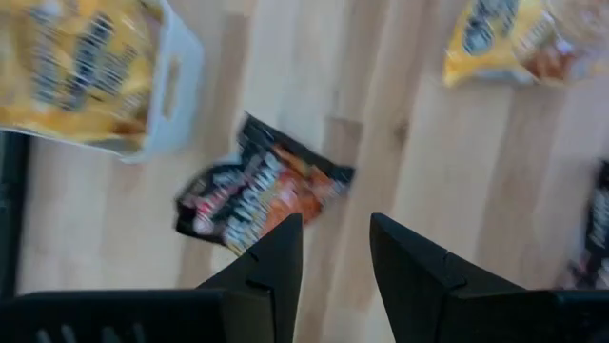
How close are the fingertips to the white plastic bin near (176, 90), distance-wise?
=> Distance is 0.223 metres.
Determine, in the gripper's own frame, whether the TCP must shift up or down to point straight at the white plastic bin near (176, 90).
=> It's up in the gripper's frame.
